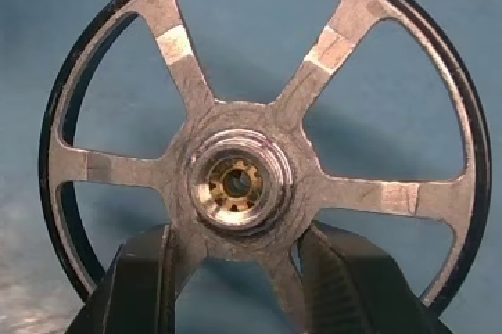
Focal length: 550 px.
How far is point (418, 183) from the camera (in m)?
0.091
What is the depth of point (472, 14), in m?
0.178
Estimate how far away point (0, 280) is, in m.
0.137
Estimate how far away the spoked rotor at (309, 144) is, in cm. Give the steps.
Actual size ≈ 7.8 cm
Edge pixels: (49, 95), (489, 179)
Apparent size = √((489 − 49)² + (179 − 95)²) = 448 px
Depth = focal length × actual size ÷ apparent size = 550 × 7.8 ÷ 448 = 9.6 cm
